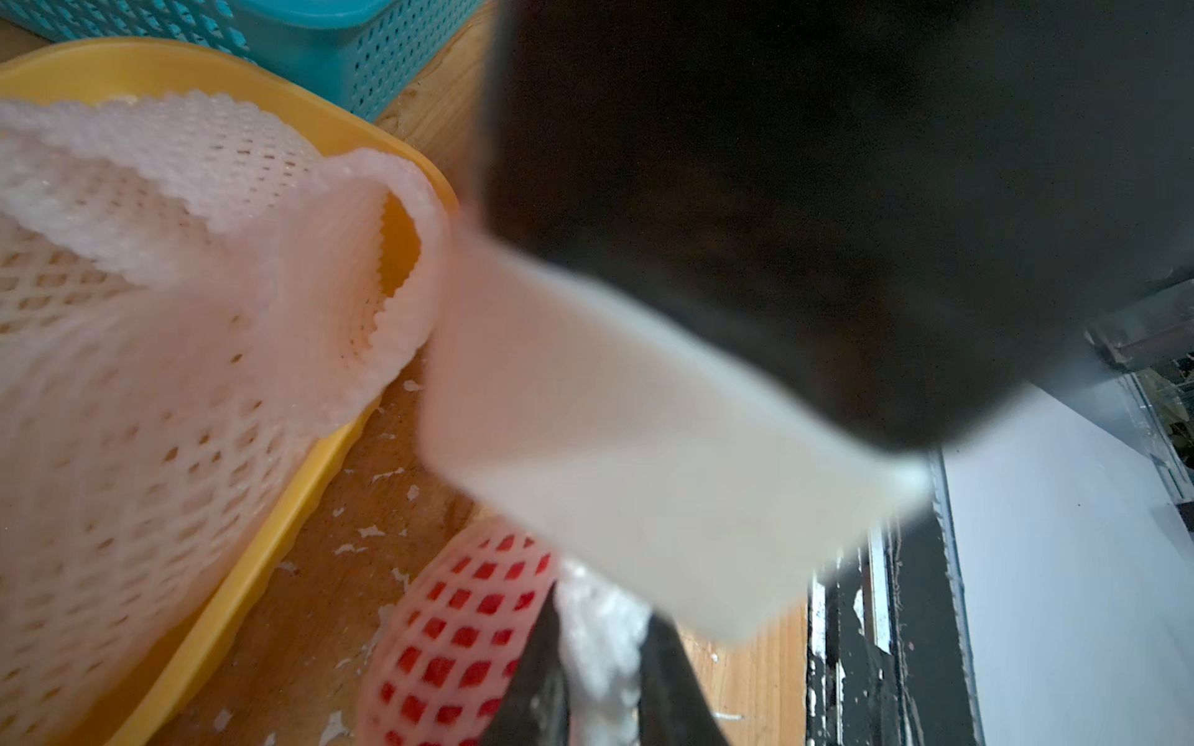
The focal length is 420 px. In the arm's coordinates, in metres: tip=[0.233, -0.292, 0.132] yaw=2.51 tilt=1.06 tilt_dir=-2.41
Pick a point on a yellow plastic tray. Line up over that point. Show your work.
Yellow plastic tray: at (138, 71)
Spot straight below the gripper: (515, 617)
Offset right in the image: about -0.189 m
Offset up in the image: about 0.182 m
Image right, in the arm's axes = (cos(yaw), sin(yaw)) = (cos(2.51), sin(2.51)) = (-0.807, 0.590)
Image up, in the arm's axes = (-sin(yaw), cos(yaw)) = (-0.590, -0.807)
Move = offset right * image right + offset up * image up = -0.189 * (-0.807, 0.590) + 0.182 * (-0.590, -0.807) = (0.045, -0.258) m
Goal = tip + move = (0.233, -0.292) + (0.045, -0.258) = (0.278, -0.550) m
Distance to move = sqrt(0.045^2 + (-0.258)^2) = 0.262 m
Already lined up (within 0.02 m)? 0.262 >= 0.02, so no
